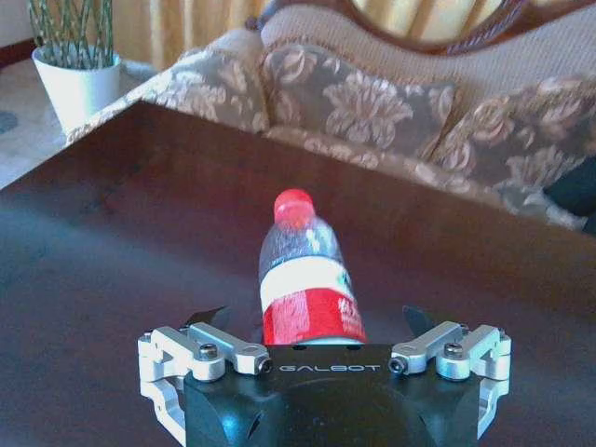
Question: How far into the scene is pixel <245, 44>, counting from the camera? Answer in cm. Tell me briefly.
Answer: The depth of pixel <245, 44> is 135.8 cm.

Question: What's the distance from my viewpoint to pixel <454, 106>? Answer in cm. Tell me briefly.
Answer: Measured from the camera, pixel <454, 106> is 130.2 cm away.

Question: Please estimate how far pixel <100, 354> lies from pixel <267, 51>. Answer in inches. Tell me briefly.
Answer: Pixel <100, 354> and pixel <267, 51> are 49.5 in apart.

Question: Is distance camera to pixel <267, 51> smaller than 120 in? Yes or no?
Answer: Yes

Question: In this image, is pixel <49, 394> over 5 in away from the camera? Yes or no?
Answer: Yes

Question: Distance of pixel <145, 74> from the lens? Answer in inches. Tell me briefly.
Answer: The camera is separated from pixel <145, 74> by 89.8 in.

